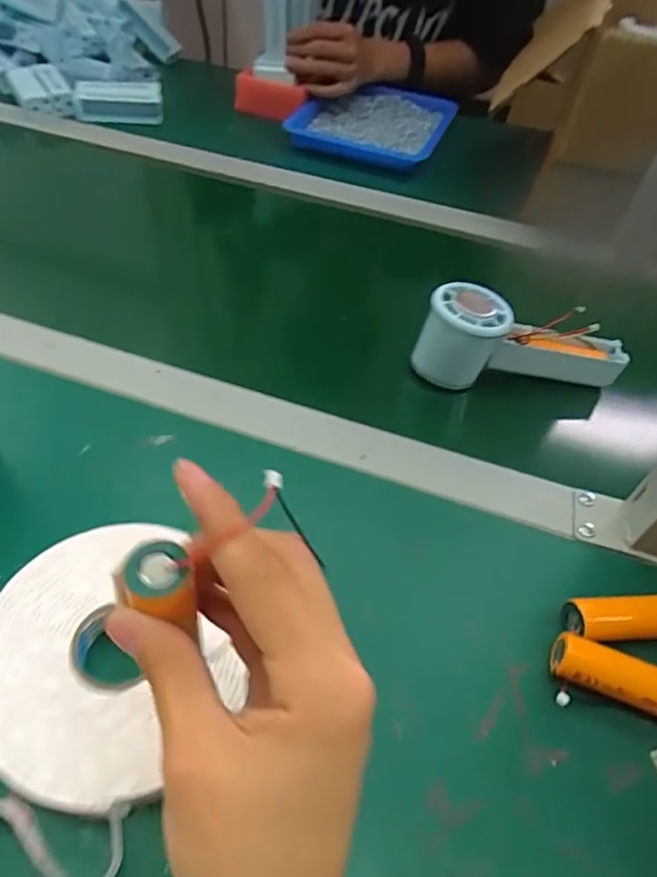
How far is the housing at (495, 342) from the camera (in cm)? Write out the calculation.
Endpoints: (430, 296), (628, 364)
Real size ≈ 15.4 cm
Apparent size = √((628 - 430)² + (364 - 296)²) = 209 px
Focal length ≈ 590 px
Distance = focal length × real size / apparent size = 590 × 15.4 / 209 = 43.5 cm
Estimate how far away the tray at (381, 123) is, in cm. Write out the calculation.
Endpoints: (298, 107), (441, 139)
Real size ≈ 18.4 cm
Apparent size = √((441 - 298)² + (139 - 107)²) = 147 px
Distance = focal length × real size / apparent size = 590 × 18.4 / 147 = 73.9 cm
